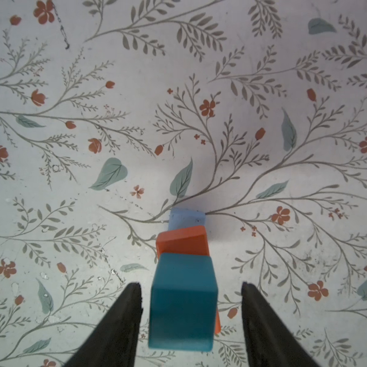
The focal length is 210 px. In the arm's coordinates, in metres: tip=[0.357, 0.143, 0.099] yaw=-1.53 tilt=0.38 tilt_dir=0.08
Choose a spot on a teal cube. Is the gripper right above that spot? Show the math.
Teal cube: pixel (183, 302)
Spot straight below the gripper: (189, 295)
Gap right in the image ≈ -0.003 m
Gap up in the image ≈ 0.002 m
Image right, in the arm's axes = (cos(yaw), sin(yaw)) = (cos(-1.53), sin(-1.53)) = (0.041, -0.999)
Image up, in the arm's axes = (-sin(yaw), cos(yaw)) = (0.999, 0.041)
Move = gap right × image right + gap up × image up = -0.003 × (0.041, -0.999) + 0.002 × (0.999, 0.041) = (0.002, 0.003) m
New position = tip + move = (0.357, 0.143) + (0.002, 0.003) = (0.359, 0.146) m
Distance to move = √(0.002² + 0.003²) = 0.004 m
Lined up (within 0.02 m)? 0.004 < 0.02, so yes
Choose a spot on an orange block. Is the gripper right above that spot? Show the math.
Orange block: pixel (183, 242)
Spot straight below the gripper: (189, 295)
Gap right in the image ≈ -0.004 m
Gap up in the image ≈ 0.015 m
Image right, in the arm's axes = (cos(yaw), sin(yaw)) = (cos(-1.53), sin(-1.53)) = (0.041, -0.999)
Image up, in the arm's axes = (-sin(yaw), cos(yaw)) = (0.999, 0.041)
Move = gap right × image right + gap up × image up = -0.004 × (0.041, -0.999) + 0.015 × (0.999, 0.041) = (0.015, 0.005) m
New position = tip + move = (0.357, 0.143) + (0.015, 0.005) = (0.372, 0.148) m
Distance to move = √(0.015² + 0.005²) = 0.016 m
Lined up (within 0.02 m)? 0.016 < 0.02, so yes
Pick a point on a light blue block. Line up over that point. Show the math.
Light blue block: pixel (187, 217)
Spot straight below the gripper: (189, 295)
Gap right in the image ≈ -0.002 m
Gap up in the image ≈ 0.016 m
Image right, in the arm's axes = (cos(yaw), sin(yaw)) = (cos(-1.53), sin(-1.53)) = (0.041, -0.999)
Image up, in the arm's axes = (-sin(yaw), cos(yaw)) = (0.999, 0.041)
Move = gap right × image right + gap up × image up = -0.002 × (0.041, -0.999) + 0.016 × (0.999, 0.041) = (0.016, 0.003) m
New position = tip + move = (0.357, 0.143) + (0.016, 0.003) = (0.373, 0.146) m
Distance to move = √(0.016² + 0.003²) = 0.016 m
Already lined up (within 0.02 m)? 0.016 < 0.02, so yes
